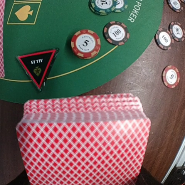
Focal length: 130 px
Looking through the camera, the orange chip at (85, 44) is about 16.8 centimeters away.
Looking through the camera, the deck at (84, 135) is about 5.2 centimeters away.
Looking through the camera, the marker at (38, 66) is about 17.3 centimeters away.
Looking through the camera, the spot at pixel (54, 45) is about 18.1 centimeters away.
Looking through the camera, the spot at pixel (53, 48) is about 18.0 centimeters away.
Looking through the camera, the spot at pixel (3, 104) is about 18.7 centimeters away.
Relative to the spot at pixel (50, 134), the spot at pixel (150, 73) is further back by 14.9 centimeters.
